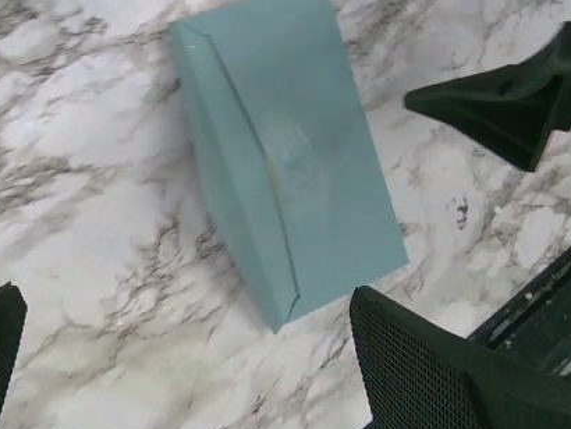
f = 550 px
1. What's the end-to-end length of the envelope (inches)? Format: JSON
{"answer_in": 8.6}
